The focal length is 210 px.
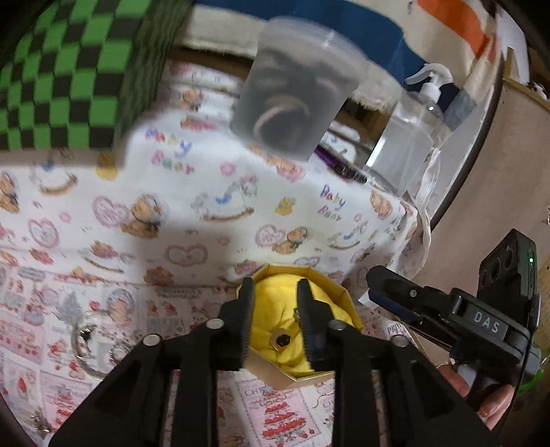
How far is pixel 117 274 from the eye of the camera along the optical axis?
151 millimetres

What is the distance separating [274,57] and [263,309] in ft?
0.676

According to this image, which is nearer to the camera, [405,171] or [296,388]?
[296,388]

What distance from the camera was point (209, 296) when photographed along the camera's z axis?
0.639 ft

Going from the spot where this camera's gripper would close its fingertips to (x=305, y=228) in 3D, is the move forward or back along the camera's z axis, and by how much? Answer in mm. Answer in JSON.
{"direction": "forward", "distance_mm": 58}

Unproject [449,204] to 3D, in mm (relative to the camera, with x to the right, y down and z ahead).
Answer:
(294, -41, 259)

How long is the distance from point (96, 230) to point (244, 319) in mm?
124

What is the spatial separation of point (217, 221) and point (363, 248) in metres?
0.183

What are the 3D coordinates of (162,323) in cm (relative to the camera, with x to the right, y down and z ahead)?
(-9.6, 8.1, 15.1)

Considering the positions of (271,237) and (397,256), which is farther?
(397,256)

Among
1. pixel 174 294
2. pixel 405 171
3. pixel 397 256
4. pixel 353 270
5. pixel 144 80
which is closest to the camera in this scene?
pixel 144 80

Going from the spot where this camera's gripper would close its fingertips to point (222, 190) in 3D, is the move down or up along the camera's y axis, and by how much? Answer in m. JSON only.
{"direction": "up", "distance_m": 0.061}

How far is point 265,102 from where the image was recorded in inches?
5.10

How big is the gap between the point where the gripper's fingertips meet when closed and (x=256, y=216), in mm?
58

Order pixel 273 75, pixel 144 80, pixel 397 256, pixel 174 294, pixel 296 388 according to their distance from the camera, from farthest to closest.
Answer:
pixel 397 256
pixel 174 294
pixel 296 388
pixel 273 75
pixel 144 80

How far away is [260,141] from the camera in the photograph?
0.146 m

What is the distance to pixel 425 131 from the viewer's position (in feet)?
0.682

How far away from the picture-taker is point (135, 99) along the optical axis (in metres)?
0.085

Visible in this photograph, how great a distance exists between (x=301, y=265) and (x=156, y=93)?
238mm

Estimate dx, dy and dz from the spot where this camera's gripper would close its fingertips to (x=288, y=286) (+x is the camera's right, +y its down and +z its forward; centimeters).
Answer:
(1.6, 2.3, 7.9)

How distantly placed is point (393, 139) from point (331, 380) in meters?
0.282

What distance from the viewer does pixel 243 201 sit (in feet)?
0.492

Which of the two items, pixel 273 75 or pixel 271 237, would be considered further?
pixel 271 237

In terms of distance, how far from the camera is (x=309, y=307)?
0.306 feet

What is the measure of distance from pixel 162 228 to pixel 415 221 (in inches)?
12.15

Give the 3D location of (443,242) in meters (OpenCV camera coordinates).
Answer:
(0.278, 0.021, 0.263)

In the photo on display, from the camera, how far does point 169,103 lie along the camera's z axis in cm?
16.2
